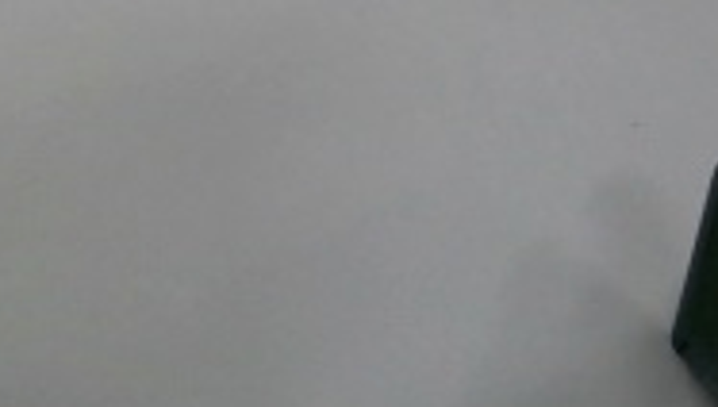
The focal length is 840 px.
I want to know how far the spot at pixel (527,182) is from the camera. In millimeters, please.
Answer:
~130 millimeters
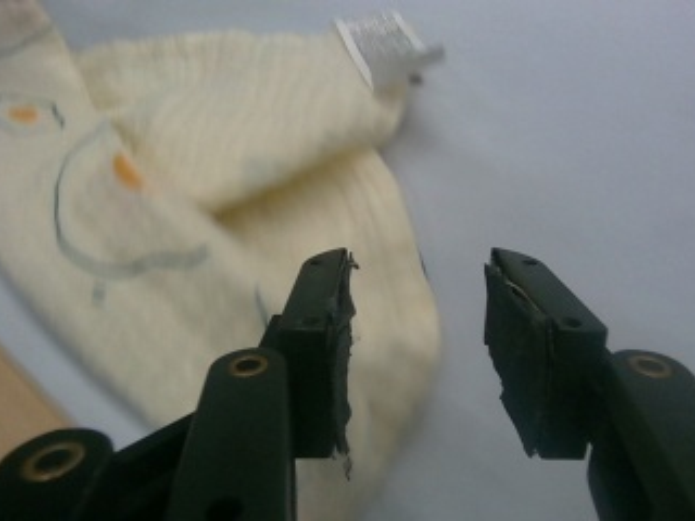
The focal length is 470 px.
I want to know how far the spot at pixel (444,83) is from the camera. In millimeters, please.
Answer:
~230 millimeters
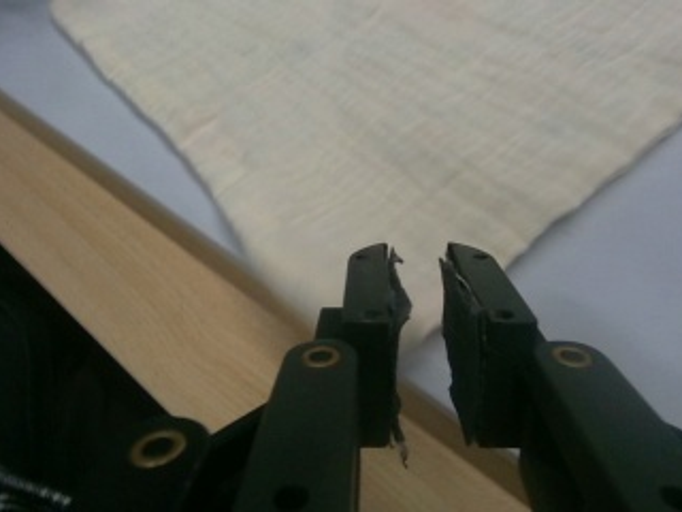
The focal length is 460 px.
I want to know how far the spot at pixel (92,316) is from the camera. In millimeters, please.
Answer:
~188 millimeters
